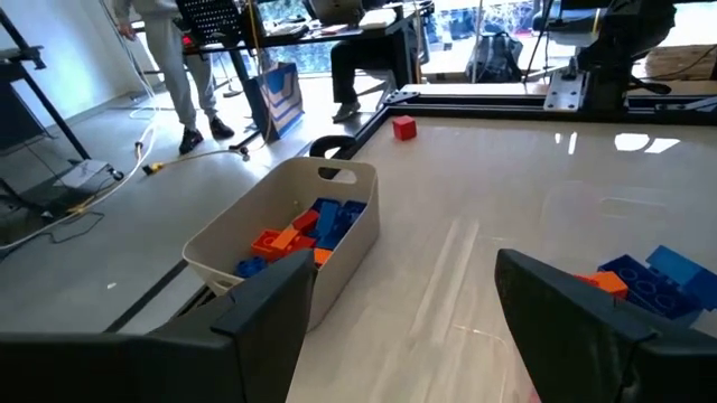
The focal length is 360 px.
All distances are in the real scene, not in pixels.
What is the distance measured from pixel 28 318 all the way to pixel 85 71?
11.865 feet

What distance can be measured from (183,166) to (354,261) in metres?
2.85

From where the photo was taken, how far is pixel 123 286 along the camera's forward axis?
1809 millimetres

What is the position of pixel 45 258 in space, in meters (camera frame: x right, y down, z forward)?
(-1.896, 0.317, 2.149)

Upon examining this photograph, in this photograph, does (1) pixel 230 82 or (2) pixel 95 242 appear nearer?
(2) pixel 95 242

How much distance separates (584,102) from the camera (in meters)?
0.57

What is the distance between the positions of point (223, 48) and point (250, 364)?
2631 mm

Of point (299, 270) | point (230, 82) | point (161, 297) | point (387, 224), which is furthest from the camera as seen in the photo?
point (230, 82)

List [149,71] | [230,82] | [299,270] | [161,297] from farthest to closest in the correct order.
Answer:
[149,71], [230,82], [161,297], [299,270]

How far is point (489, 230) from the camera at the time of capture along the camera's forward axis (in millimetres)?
417

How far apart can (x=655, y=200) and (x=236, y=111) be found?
3.62 meters

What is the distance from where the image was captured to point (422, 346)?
317 millimetres

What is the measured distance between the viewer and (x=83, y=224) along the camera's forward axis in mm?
2392

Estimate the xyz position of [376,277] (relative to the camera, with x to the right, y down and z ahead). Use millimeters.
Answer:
(16, 77, 390)

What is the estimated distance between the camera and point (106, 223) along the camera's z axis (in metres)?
2.35

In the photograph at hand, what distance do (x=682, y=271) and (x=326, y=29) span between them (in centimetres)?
221.4

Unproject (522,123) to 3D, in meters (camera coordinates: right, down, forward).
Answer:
(0.268, -0.136, 0.601)

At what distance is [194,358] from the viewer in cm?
4.9

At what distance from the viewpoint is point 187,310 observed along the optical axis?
37.6 cm

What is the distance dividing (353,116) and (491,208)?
265.6 cm

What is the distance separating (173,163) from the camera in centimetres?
289.9
